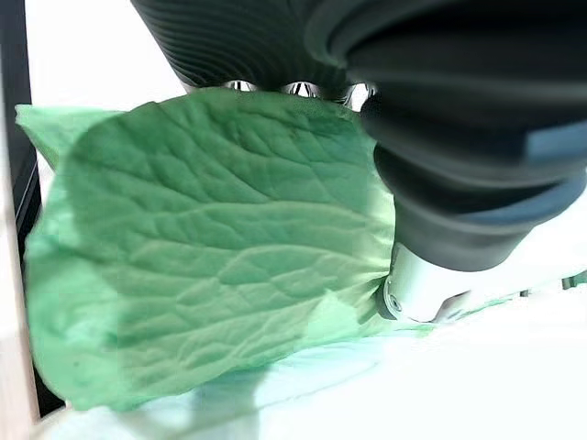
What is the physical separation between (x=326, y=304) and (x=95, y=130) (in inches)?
3.13

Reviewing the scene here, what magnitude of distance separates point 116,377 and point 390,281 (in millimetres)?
85

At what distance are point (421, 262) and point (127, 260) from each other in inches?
2.88

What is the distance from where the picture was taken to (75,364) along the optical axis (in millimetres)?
74

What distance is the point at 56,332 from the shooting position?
0.230 ft

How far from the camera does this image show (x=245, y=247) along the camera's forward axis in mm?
81

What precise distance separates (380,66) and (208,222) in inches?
2.09

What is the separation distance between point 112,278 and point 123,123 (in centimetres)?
3.8

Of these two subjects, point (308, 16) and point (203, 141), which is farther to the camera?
point (203, 141)

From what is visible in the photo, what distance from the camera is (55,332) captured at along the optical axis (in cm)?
7.0

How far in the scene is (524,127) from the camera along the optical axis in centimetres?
4.3

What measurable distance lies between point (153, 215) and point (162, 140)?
19 millimetres

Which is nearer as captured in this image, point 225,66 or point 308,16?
point 308,16

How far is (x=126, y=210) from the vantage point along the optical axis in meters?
0.07

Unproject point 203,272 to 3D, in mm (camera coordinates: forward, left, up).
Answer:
(79, 26, -10)

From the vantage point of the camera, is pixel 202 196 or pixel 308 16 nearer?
pixel 308 16

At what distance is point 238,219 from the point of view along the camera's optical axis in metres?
0.08

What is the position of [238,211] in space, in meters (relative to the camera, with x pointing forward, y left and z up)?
(0.080, 0.017, 0.007)

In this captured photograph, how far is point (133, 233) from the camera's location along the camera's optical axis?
0.07 meters

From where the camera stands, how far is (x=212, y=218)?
0.08m

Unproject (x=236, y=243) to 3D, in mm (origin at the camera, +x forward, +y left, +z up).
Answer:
(80, 17, -2)
